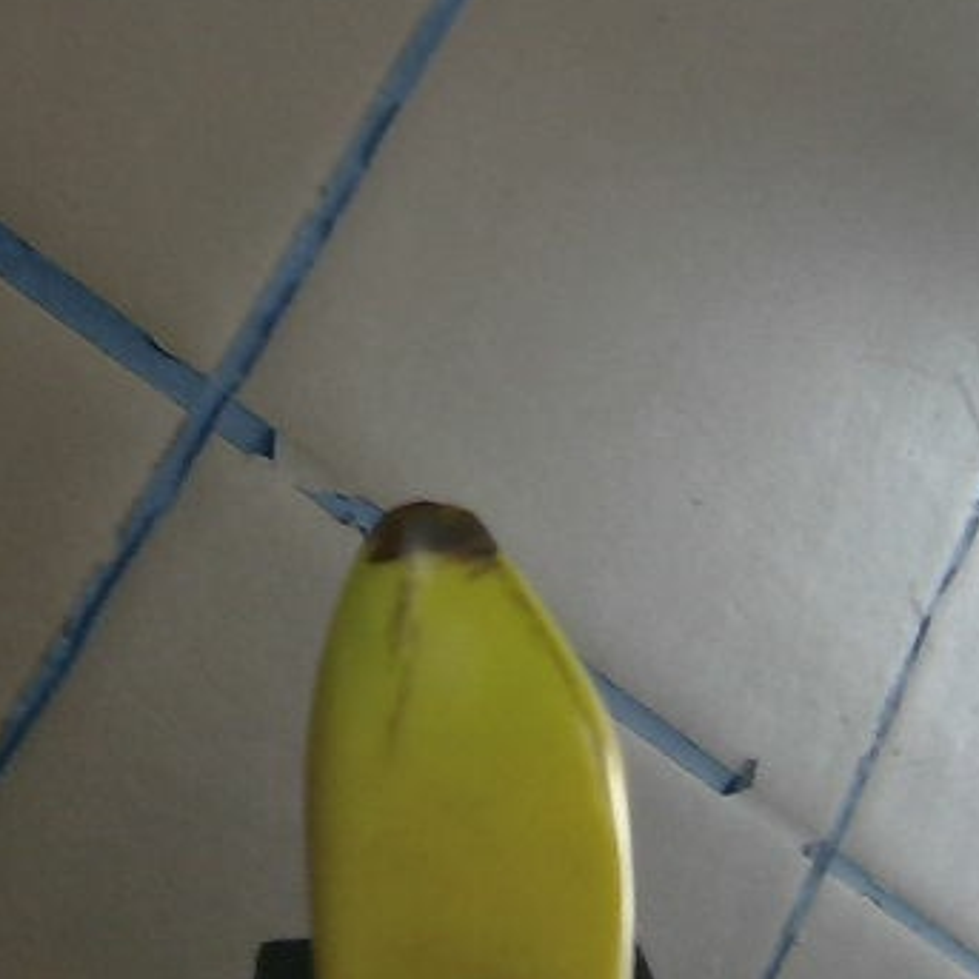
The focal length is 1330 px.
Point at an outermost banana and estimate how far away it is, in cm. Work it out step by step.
Position in the image: (469, 857)
Edges: (312, 743), (615, 743)
Apparent size = 615 - 312 = 303 px
Actual size ≈ 4.2 cm
Depth = focal length * actual size / apparent size = 1330 * 4.2 / 303 = 18.4 cm
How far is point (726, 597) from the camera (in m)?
0.550
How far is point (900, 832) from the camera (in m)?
0.654
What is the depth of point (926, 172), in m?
0.602
